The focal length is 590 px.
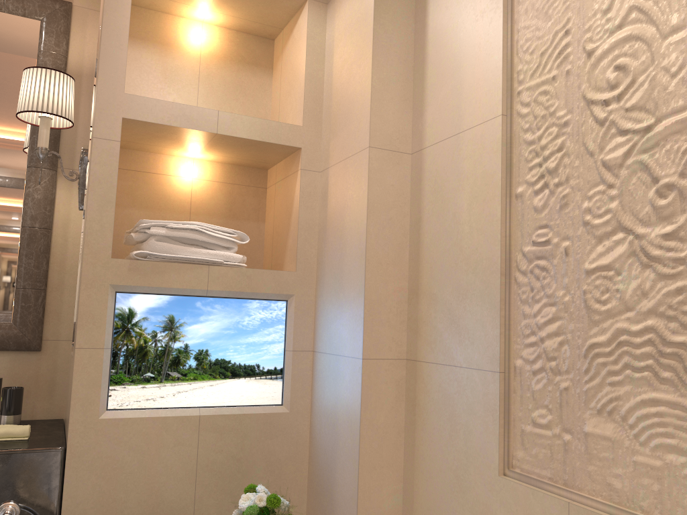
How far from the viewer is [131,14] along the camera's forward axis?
2268mm

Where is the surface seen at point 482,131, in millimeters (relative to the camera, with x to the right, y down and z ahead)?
(365, -332, 1560)

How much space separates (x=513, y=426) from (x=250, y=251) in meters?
1.33

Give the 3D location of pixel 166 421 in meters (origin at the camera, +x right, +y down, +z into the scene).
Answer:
(-0.55, 0.51, 1.85)

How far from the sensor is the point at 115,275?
1817mm

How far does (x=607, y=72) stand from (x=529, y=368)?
668mm

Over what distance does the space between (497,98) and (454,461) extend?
95 cm

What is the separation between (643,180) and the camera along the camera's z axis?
1145 mm

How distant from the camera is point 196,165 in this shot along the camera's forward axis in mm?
2331

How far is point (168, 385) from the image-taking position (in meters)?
1.88

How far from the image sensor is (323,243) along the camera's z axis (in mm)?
2068

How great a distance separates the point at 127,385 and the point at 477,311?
1.08 m

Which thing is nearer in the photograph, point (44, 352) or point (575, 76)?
point (575, 76)

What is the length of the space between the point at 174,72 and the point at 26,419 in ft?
4.58

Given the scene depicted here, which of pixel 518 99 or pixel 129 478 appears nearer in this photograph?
pixel 518 99

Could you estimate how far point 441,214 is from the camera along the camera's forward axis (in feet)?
5.57

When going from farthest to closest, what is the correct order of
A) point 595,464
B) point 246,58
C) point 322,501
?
point 246,58, point 322,501, point 595,464

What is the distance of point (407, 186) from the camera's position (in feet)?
6.10

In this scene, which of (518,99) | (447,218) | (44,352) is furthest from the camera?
(44,352)

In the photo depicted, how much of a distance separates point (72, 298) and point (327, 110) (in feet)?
3.83

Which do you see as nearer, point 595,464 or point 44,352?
point 595,464

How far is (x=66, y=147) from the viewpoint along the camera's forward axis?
2.24 metres

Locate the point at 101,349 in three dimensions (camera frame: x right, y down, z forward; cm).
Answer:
(-73, 27, 178)
